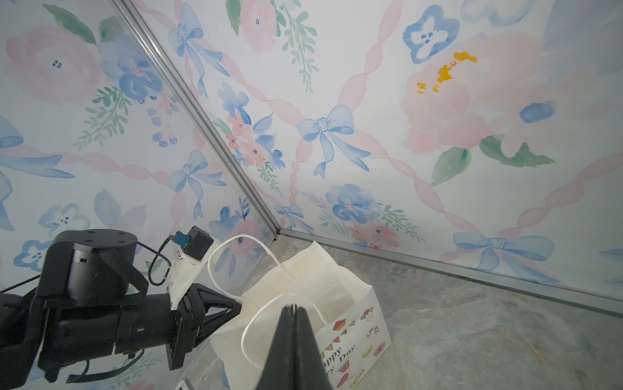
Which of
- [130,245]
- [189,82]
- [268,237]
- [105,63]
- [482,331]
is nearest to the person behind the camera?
[130,245]

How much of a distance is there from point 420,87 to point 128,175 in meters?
0.677

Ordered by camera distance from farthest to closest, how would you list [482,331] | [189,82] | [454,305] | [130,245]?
1. [189,82]
2. [454,305]
3. [482,331]
4. [130,245]

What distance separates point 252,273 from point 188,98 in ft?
1.939

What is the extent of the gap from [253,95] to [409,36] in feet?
1.153

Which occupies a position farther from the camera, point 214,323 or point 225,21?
point 225,21

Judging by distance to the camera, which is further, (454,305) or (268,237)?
(268,237)

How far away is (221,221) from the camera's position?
76.8 cm

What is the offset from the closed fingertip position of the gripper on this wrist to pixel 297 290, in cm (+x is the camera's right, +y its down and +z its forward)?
(-0.1, 10.1, 28.0)

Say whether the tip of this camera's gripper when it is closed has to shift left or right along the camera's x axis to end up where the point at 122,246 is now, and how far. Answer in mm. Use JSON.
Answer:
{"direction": "left", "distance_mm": 187}

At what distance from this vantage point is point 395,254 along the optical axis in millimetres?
603

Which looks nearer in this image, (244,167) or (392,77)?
(392,77)

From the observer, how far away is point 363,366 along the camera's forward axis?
1.318 feet

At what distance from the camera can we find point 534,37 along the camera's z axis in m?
0.249

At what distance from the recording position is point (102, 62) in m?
0.522

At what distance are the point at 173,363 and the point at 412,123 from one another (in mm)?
474

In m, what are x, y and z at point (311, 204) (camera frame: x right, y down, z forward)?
(0.042, 0.029, 0.699)

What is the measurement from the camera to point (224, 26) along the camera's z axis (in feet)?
1.494

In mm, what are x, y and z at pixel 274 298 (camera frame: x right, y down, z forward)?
(-40, 162, 367)

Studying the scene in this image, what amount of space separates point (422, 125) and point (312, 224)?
18.93 inches

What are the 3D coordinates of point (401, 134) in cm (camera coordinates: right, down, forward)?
(19.1, -10.4, 40.0)

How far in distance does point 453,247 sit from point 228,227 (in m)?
0.675

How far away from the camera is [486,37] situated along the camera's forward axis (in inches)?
10.54

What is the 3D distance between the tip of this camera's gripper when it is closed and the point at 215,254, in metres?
0.230

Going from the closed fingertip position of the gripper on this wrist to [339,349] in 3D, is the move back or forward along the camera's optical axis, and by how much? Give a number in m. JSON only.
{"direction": "back", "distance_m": 0.024}

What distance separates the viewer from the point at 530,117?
0.958 ft

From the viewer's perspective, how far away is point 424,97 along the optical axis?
344 mm
